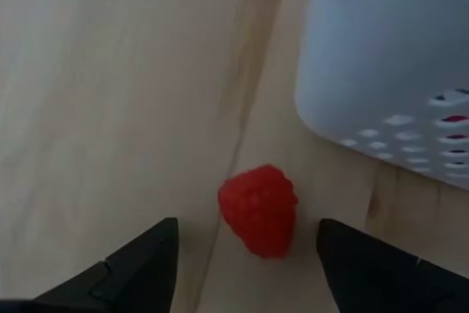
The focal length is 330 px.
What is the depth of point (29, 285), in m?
0.116
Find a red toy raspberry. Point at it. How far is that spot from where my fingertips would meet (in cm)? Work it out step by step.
Where the fingertips would meet: at (250, 237), depth ~ 11.0 cm
Red toy raspberry: at (258, 209), depth ~ 10.4 cm
Forward = object depth - fingertip depth = 10.4 - 11.0 = -0.6 cm
Right of the fingertips ~ 0.2 cm
Down from the fingertips ~ -0.9 cm
Straight-line distance = sqrt(forward**2 + right**2 + down**2) = sqrt((-0.6)**2 + 0.2**2 + (-0.9)**2) = 1.1 cm
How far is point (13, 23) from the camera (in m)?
0.126
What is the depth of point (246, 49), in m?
0.119
